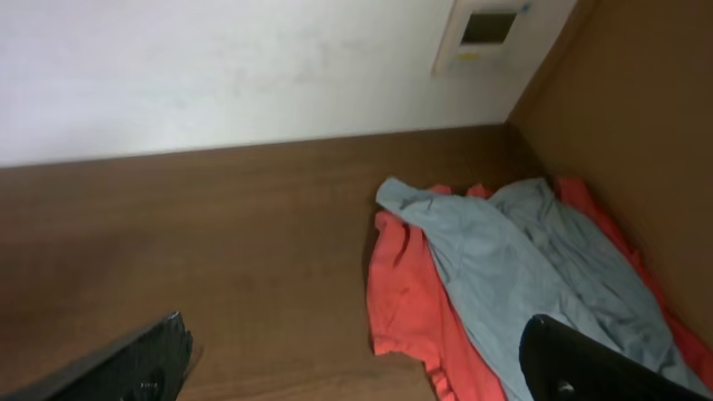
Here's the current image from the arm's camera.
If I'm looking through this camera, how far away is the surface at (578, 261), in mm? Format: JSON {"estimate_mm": 550}
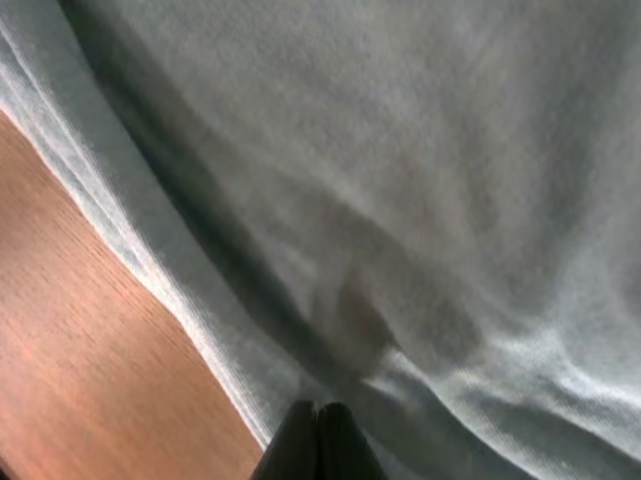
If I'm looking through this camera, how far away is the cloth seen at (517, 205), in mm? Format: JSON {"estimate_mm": 77}
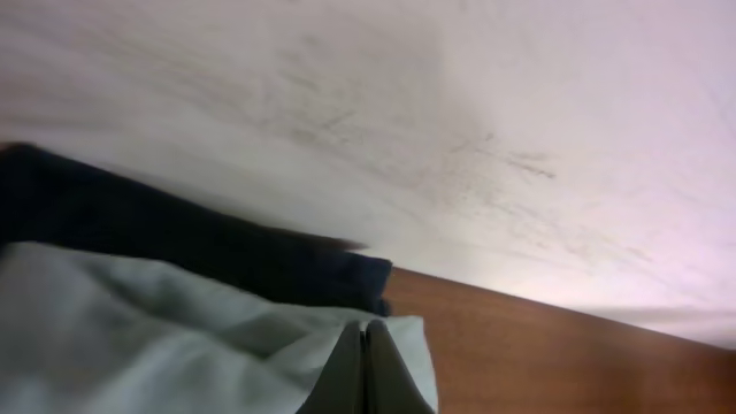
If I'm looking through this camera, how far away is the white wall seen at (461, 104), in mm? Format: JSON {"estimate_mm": 172}
